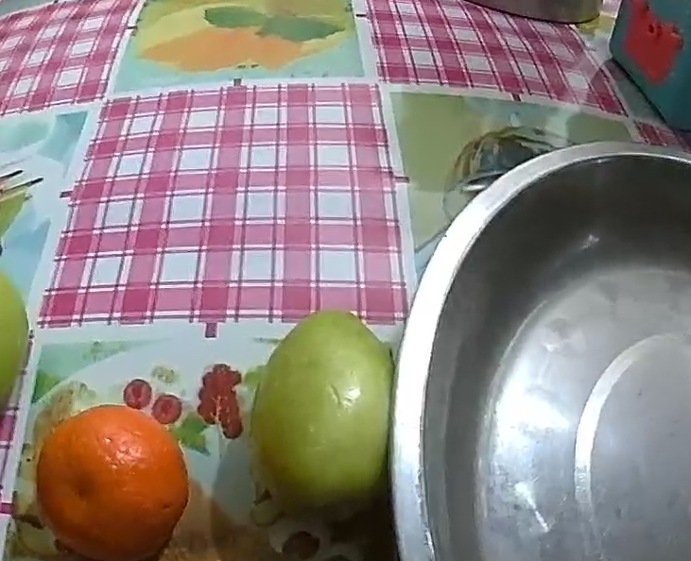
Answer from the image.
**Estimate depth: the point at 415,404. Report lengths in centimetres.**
13.0 centimetres.

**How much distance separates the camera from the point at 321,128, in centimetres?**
23.1 centimetres.

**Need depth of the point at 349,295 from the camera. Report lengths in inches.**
7.3 inches.

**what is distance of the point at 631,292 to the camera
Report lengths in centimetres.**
19.3 centimetres.

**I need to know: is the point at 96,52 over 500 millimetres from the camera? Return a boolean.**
False

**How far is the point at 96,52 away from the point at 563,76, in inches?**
9.1 inches.

